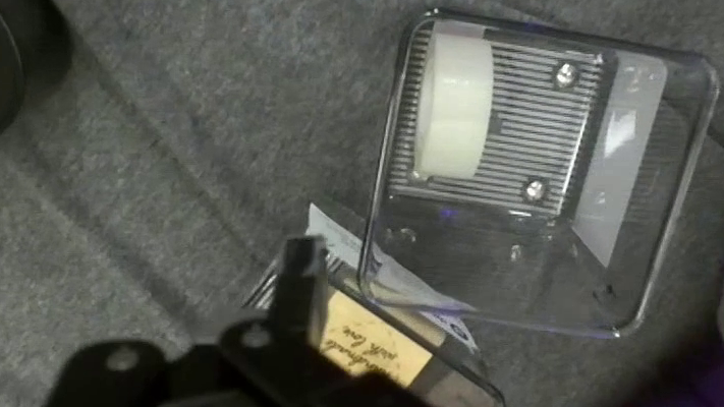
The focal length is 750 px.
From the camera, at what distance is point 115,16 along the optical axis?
0.30 meters

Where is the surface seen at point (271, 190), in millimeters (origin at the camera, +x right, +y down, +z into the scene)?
(-38, -6, 320)

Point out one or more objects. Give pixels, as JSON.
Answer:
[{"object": "clear box", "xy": [475, 246]}]

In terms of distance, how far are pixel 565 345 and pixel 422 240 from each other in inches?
3.62

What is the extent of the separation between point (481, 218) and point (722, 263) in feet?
0.37

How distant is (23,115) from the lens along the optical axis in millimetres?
316

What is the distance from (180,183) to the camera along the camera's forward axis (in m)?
0.32

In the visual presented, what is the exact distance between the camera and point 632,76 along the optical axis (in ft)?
0.93

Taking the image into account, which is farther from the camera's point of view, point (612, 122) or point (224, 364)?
point (612, 122)

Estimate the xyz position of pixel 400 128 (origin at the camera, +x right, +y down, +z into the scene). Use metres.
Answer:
(0.015, -0.029, 0.292)

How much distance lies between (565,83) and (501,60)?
0.088ft

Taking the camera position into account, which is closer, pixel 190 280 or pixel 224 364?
pixel 224 364

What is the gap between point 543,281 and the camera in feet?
1.03

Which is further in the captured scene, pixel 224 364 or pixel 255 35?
pixel 255 35

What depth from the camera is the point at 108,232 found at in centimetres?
33.3

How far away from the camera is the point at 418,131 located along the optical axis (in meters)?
0.27

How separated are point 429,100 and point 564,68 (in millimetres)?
61

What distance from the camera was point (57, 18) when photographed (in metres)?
0.30
